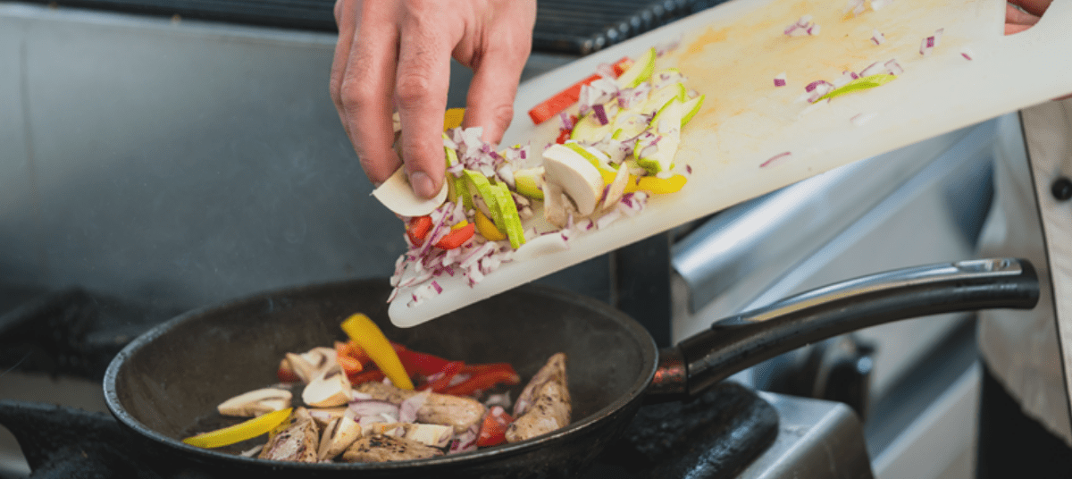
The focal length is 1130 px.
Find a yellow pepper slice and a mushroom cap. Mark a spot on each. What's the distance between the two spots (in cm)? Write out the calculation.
Yellow pepper slice: pixel (239, 431), depth ≈ 56.8 cm
Mushroom cap: pixel (406, 197), depth ≈ 58.8 cm
Difference in the image plane ≈ 14.4 cm
Depth difference = 58.8 − 56.8 = 2.0 cm
Total distance = √(difference in the image plane² + depth difference²) = √(14.4² + 2.0²) = 14.5 cm
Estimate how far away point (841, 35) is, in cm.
63.9
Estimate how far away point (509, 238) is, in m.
0.578
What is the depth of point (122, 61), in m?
0.792
